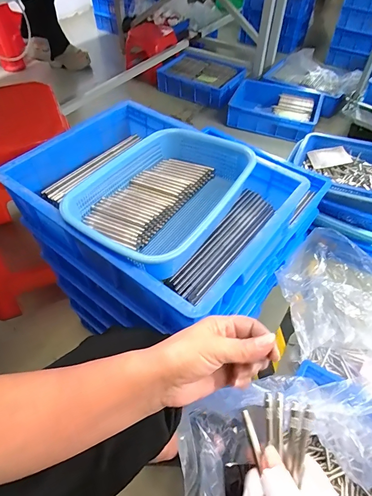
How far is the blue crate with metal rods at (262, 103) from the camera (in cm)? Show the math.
Edge pixels: (230, 99), (318, 119)
Physical span ≈ 44.5 cm
Apparent span = √((318 - 230)² + (119 - 99)²) = 90 px
Focal length ≈ 320 px
Distance = focal length × physical span / apparent span = 320 × 44.5 / 90 = 158.2 cm
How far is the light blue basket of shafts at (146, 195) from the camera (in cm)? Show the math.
Edge pixels: (198, 131), (113, 251)
Physical span ≈ 23.5 cm
Apparent span = √((198 - 113)² + (251 - 131)²) = 147 px
Distance = focal length × physical span / apparent span = 320 × 23.5 / 147 = 51.2 cm
